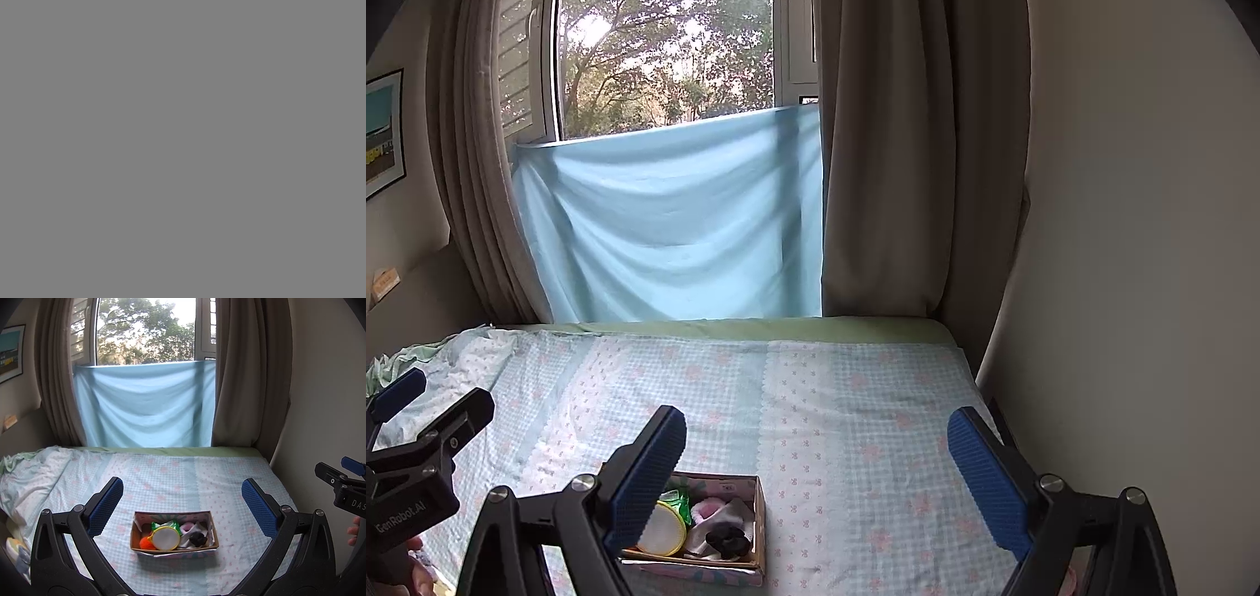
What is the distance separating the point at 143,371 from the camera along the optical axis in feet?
3.18

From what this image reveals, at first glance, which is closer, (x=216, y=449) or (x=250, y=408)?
(x=250, y=408)

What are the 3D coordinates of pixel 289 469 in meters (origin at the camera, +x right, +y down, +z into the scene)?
(0.776, 0.221, 0.799)

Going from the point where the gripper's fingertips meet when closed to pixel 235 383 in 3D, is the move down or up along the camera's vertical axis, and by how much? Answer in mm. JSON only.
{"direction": "up", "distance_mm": 400}

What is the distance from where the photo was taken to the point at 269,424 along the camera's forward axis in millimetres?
929

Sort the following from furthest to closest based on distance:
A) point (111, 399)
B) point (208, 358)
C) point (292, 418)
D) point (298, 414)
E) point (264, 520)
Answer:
point (111, 399), point (208, 358), point (292, 418), point (298, 414), point (264, 520)

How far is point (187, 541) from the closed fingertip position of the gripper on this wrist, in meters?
0.49

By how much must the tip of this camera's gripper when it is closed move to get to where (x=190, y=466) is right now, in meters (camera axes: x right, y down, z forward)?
(0.047, 0.133, 0.749)

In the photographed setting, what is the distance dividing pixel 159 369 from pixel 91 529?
1093 millimetres

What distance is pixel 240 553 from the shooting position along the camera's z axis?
402 mm

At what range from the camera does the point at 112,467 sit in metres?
0.84

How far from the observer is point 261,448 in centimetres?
103.3

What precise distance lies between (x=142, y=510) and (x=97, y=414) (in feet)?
3.18

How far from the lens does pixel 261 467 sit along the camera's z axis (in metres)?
0.84

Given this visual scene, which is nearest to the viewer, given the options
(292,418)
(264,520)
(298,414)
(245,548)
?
(264,520)

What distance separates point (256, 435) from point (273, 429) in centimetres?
15.6

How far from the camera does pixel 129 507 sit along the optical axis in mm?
608

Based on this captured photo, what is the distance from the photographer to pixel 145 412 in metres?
1.12

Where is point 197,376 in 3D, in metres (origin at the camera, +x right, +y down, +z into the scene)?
(0.111, -0.488, 1.011)

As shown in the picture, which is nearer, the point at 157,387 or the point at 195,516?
the point at 195,516

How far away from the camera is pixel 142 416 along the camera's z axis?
113.9 cm

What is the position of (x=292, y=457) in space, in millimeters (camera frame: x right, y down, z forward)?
(779, 124, 775)

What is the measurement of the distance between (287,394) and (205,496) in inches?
34.98

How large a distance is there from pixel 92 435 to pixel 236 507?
4.520 feet

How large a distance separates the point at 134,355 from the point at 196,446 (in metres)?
0.97

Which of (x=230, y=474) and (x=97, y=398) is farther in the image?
(x=97, y=398)

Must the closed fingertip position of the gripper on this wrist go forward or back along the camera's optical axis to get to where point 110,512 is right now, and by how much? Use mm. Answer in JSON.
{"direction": "back", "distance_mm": 43}
